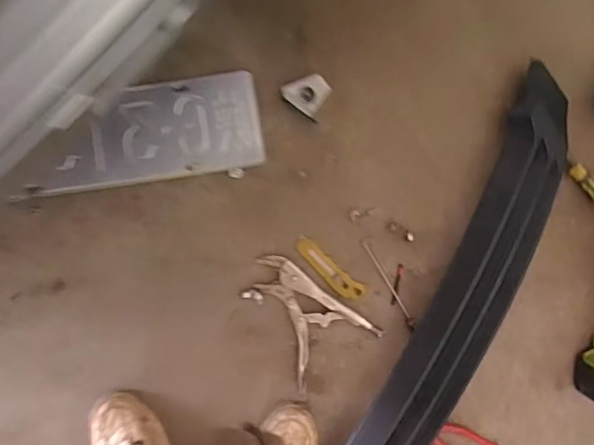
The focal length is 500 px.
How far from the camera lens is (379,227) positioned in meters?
0.781

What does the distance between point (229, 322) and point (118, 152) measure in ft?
1.003

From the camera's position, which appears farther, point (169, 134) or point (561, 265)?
point (561, 265)

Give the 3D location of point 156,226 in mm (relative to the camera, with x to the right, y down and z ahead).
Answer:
(-213, 7, 756)

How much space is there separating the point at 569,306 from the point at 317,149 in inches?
19.79

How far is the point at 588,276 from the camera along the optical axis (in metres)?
0.837

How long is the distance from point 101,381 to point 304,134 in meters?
0.487

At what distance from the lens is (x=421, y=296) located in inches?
31.72

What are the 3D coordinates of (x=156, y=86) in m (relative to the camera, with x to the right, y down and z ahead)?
(-0.202, -0.195, 0.718)

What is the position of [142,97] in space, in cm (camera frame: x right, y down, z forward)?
(-22.2, -17.9, 71.9)

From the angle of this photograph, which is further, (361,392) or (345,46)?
(361,392)

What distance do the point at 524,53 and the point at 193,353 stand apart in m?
0.700

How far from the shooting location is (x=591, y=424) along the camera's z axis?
855mm

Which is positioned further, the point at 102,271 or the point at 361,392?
the point at 361,392

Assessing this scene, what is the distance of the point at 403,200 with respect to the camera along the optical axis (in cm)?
79.0

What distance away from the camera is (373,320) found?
2.620ft

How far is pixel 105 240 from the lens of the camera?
0.748 meters

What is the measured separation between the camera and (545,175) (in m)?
0.764

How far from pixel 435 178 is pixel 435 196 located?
0.093ft

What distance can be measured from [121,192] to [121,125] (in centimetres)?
9.7

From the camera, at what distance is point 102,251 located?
2.460 feet
